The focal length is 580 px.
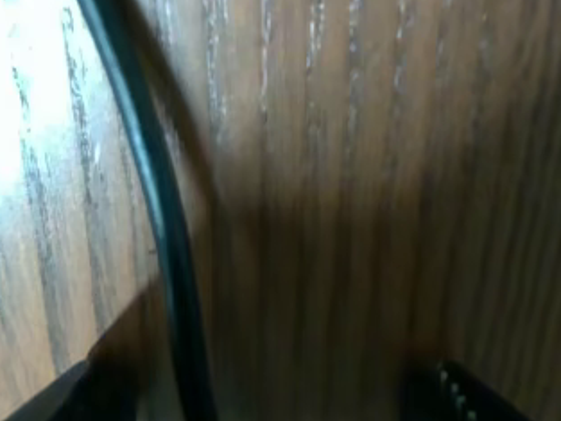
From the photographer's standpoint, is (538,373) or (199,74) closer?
(199,74)

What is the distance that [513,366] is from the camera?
9.7cm

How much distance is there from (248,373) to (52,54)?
57 millimetres

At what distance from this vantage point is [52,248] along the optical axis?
8.5 cm

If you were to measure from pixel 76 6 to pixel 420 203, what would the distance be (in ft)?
0.174

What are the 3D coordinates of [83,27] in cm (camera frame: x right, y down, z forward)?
(-2.5, -2.3, 7.2)

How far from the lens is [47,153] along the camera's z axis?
79 mm

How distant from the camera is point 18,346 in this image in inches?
3.66

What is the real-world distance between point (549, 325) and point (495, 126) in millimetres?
36

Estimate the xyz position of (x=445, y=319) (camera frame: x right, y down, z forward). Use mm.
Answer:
(26, 17, 93)

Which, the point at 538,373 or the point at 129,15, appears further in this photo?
the point at 538,373

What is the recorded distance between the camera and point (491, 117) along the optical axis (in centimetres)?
7.9

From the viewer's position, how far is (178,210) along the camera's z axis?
8.1 centimetres

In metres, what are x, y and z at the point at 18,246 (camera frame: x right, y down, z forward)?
(-0.039, 0.005, 0.085)

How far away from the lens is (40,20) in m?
0.072

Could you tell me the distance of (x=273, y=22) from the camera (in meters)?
0.073

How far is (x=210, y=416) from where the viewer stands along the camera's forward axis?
0.316ft

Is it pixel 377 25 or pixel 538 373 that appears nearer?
pixel 377 25

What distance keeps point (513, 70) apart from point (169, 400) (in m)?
0.073

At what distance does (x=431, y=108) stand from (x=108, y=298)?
5.5 cm

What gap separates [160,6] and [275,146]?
23 mm
